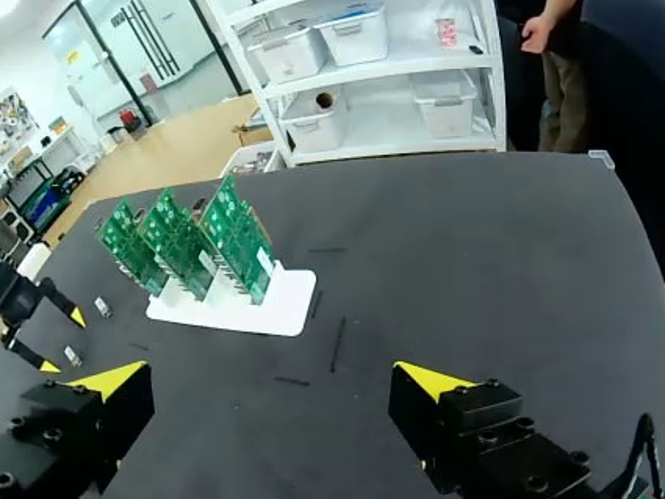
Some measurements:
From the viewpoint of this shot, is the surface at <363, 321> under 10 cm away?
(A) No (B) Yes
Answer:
A
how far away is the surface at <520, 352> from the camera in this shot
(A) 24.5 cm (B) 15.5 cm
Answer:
A
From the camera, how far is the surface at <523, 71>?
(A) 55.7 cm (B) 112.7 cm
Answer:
B
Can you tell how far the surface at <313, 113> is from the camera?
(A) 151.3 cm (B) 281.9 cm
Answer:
A
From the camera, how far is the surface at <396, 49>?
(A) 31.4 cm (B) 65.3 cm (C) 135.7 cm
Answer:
C
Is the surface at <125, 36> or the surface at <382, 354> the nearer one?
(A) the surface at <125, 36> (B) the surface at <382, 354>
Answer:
B
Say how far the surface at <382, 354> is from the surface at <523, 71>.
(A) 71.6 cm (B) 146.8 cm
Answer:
B
